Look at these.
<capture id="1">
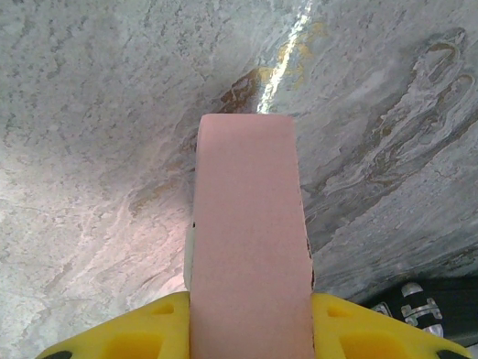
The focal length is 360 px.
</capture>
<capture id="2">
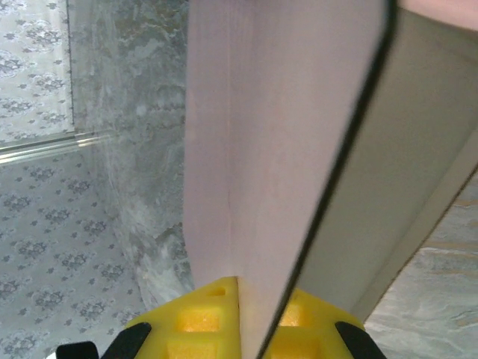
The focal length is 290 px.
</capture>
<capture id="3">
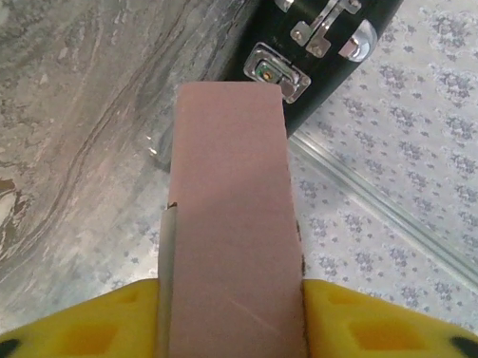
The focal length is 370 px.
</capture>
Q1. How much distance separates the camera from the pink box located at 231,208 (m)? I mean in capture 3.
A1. Approximately 0.091 m.

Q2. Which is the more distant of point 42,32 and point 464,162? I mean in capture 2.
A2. Point 42,32.

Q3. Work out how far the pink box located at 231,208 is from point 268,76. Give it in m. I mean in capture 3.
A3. Approximately 0.155 m.

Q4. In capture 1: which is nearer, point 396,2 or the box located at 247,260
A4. The box located at 247,260.

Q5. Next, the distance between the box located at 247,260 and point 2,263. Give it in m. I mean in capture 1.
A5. Approximately 0.170 m.

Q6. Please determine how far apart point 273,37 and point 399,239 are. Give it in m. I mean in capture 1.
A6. Approximately 0.233 m.

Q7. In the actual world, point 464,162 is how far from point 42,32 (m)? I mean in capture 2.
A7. Approximately 0.616 m.

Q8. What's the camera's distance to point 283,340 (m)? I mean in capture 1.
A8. Approximately 0.078 m.

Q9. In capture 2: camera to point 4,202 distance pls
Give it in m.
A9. Approximately 0.647 m.

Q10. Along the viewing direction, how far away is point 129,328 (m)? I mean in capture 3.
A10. Approximately 0.068 m.

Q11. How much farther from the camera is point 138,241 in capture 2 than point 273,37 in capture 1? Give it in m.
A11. 0.394 m.

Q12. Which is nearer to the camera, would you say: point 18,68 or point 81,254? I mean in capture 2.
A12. Point 18,68.

